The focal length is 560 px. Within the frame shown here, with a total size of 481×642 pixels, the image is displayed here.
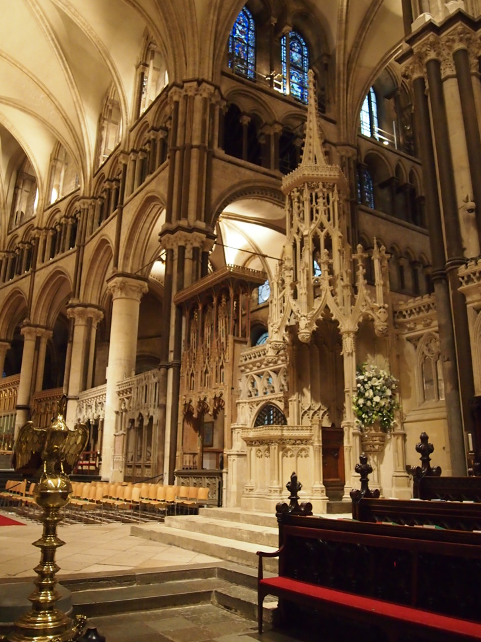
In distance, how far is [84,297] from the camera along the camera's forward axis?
69.7 feet

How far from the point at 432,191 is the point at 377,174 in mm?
11660

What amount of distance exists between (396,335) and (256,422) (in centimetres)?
331

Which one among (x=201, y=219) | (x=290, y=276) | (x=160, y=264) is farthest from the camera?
(x=160, y=264)

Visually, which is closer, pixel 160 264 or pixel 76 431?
pixel 76 431

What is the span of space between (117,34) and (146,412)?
1365cm

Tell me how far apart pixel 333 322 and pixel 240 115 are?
11227mm

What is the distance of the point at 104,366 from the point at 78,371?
585cm

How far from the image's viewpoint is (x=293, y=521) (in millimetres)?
3806

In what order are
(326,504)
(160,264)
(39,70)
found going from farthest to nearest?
(160,264), (39,70), (326,504)

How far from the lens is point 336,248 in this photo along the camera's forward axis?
909 cm

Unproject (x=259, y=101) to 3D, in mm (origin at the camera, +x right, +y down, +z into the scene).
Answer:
(622, -7005, 17820)

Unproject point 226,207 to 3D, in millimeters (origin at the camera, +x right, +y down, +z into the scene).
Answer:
(-478, -3981, 19657)

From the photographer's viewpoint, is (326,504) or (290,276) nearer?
(326,504)

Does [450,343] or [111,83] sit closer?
[450,343]

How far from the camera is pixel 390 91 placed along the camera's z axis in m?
21.5

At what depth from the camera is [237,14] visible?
16.8m

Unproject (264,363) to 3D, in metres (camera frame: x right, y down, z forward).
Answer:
(0.47, 0.83, 10.80)

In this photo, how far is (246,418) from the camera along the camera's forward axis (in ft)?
34.9

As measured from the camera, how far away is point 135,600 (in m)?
4.16

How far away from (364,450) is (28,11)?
19.7 meters

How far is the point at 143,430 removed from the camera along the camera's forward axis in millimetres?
14791

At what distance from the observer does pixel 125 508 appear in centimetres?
1070
